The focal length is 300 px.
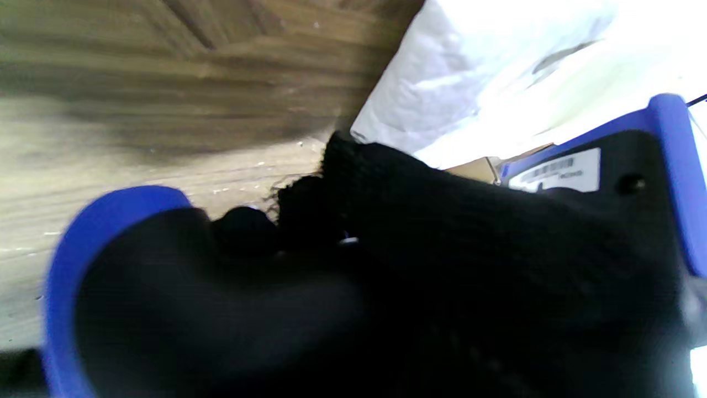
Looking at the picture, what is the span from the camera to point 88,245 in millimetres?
64

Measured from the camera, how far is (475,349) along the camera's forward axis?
6.2 centimetres

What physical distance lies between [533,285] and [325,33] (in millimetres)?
74

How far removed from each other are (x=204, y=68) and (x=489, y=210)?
7.3 cm

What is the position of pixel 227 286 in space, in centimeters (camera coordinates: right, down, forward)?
(-2.9, 2.0, 6.7)

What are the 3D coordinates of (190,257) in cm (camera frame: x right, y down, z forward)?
(-3.9, 1.4, 6.9)

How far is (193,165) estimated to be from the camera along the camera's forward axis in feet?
0.34

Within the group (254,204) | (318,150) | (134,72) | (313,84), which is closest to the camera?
(134,72)

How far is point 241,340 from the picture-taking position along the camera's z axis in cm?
6.2

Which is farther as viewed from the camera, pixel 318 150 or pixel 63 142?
pixel 318 150

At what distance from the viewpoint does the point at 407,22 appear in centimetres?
8.0

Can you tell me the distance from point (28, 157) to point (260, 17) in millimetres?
64

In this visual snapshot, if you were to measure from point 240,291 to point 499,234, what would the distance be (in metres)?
0.06

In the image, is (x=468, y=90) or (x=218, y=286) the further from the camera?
(x=468, y=90)

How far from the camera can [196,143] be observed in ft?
0.30

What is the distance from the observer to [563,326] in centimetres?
6.1

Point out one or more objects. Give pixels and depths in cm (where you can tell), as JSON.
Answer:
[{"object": "mailer", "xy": [497, 72], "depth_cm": 8.5}, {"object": "scanner", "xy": [558, 171]}]

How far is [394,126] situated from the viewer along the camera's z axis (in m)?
0.10
